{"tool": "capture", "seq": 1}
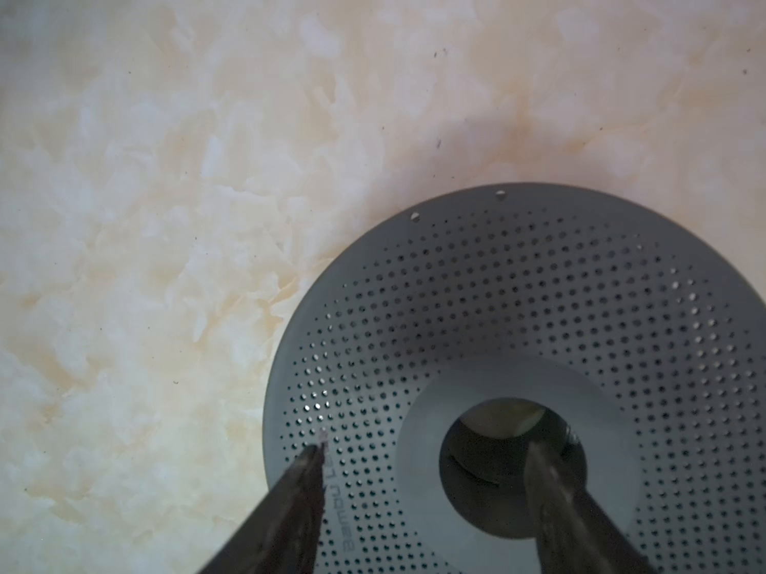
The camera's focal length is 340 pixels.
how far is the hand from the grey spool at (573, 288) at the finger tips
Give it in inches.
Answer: 2.8
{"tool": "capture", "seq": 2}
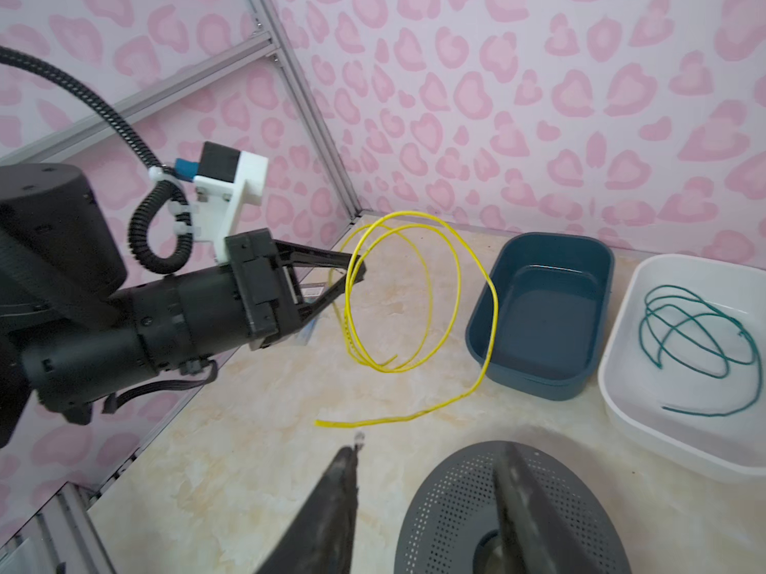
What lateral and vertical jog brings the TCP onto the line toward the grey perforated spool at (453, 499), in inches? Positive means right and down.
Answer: (+1.3, +10.0)
